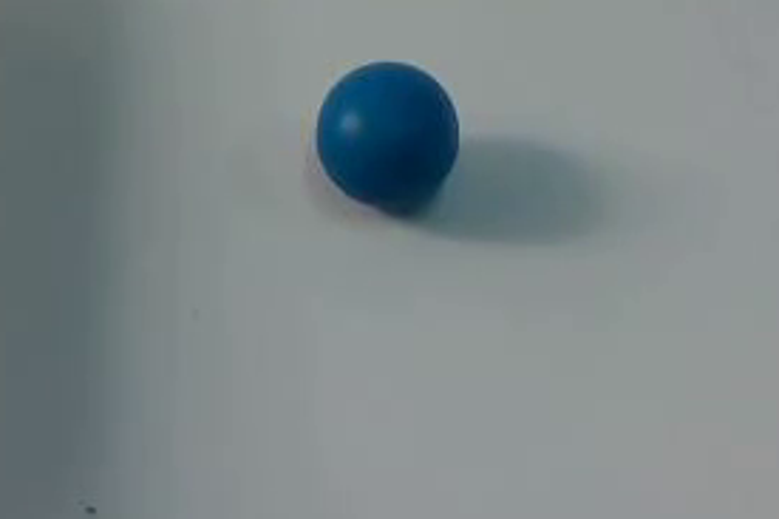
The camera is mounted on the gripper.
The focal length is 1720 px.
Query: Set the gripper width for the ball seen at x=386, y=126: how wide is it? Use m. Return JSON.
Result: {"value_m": 0.043}
